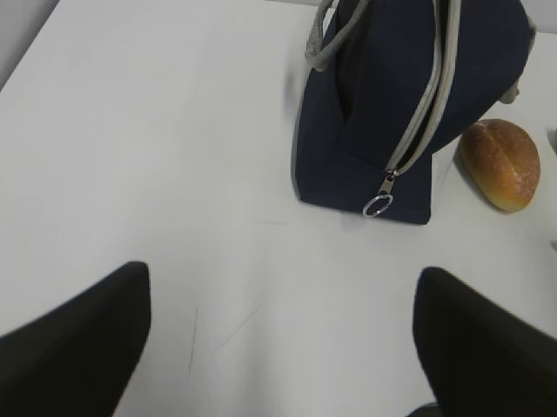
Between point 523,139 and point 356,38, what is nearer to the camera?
point 356,38

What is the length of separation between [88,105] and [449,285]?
1.575 feet

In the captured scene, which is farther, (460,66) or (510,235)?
(510,235)

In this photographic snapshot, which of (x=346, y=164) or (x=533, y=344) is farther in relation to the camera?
(x=346, y=164)

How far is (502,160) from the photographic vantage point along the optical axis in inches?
17.36

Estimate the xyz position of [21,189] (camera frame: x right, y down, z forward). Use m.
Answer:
(-0.245, -0.004, 0.411)

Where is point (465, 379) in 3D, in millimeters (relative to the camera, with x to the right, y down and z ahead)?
(41, 40, 94)

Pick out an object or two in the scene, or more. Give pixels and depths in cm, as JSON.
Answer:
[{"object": "bread", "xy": [501, 162], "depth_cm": 44.0}, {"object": "bag", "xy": [408, 95], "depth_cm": 30.0}]

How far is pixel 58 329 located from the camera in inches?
3.11

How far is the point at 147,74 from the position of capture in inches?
21.06

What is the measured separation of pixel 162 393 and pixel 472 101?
0.305m

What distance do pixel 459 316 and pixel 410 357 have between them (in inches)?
10.96

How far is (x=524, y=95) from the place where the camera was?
57.5 centimetres

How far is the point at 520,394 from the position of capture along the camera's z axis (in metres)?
0.074

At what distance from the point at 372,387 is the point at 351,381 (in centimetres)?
1.7

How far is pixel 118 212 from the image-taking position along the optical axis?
1.328 feet

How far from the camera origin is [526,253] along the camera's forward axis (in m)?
0.417

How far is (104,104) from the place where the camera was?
0.494 m
